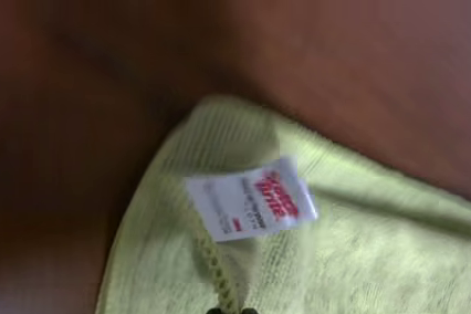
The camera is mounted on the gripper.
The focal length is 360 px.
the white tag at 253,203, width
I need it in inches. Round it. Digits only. 1
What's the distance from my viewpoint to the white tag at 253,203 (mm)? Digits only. 133
